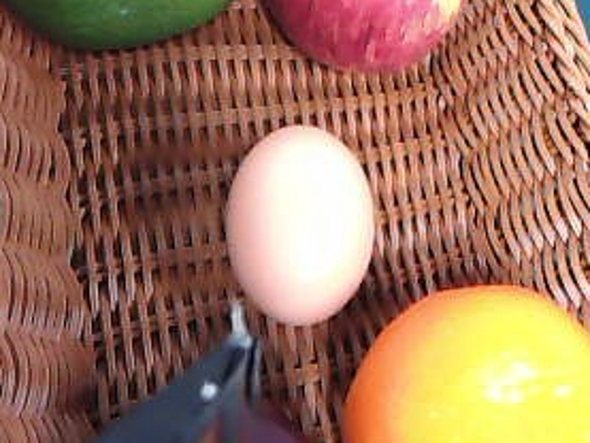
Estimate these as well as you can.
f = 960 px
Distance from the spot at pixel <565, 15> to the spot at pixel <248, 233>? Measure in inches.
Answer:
They're about 5.0 inches apart.
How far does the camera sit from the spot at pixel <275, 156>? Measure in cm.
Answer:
29.2 centimeters, roughly.
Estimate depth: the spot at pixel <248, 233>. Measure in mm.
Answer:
Around 286 millimeters.
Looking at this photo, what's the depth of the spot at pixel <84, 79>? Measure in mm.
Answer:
Depth: 331 millimeters.
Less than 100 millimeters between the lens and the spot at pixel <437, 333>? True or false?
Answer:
false
